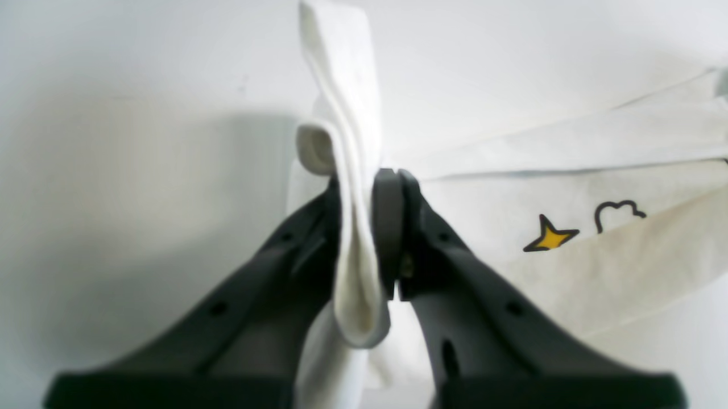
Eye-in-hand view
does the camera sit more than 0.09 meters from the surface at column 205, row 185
yes
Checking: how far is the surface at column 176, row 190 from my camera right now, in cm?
It's about 19.8 centimeters away.
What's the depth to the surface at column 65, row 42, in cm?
Around 20.0 centimeters.
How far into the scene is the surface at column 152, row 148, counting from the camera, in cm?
Close to 19.9 centimeters.
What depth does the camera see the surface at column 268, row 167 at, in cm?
Close to 19.6 centimeters.
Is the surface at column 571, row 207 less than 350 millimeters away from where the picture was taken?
yes
